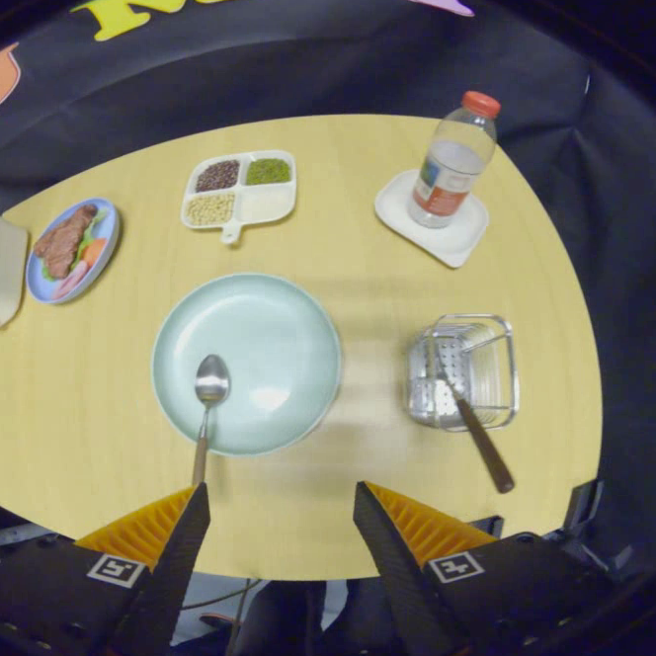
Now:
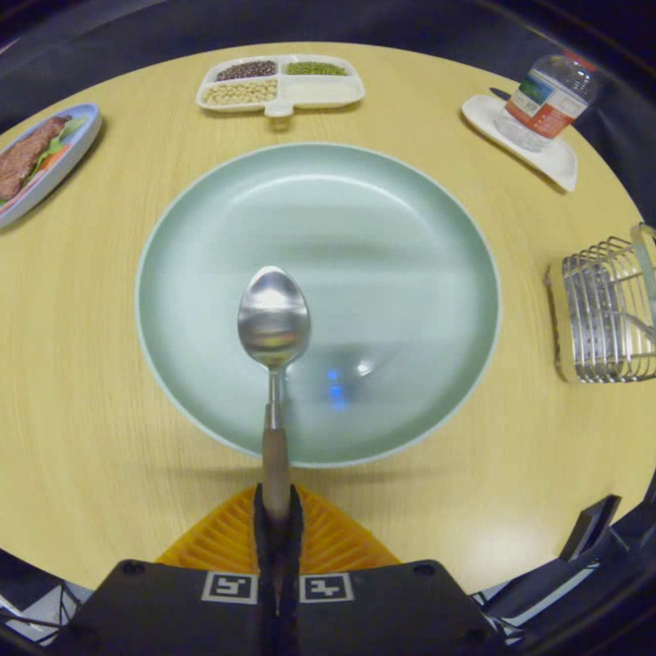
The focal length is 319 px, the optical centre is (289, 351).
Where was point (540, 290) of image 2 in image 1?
[399, 358]
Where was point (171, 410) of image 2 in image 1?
[167, 426]
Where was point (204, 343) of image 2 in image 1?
[183, 393]
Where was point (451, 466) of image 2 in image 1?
[317, 470]
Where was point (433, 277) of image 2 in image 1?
[307, 359]
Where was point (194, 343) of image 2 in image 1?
[179, 393]
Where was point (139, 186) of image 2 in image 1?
[149, 291]
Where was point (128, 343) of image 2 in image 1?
[147, 390]
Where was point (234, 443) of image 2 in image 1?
[192, 442]
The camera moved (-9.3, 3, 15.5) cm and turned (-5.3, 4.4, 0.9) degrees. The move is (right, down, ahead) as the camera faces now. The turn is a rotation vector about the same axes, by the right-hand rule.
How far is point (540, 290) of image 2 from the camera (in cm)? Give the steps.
Same point in image 1: (399, 358)
Lens distortion: too large to triangulate
Depth by eye ≈ 17.3 cm
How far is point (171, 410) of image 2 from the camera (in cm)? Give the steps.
Same point in image 1: (167, 426)
Lens distortion: too large to triangulate
Depth by eye ≈ 17.5 cm
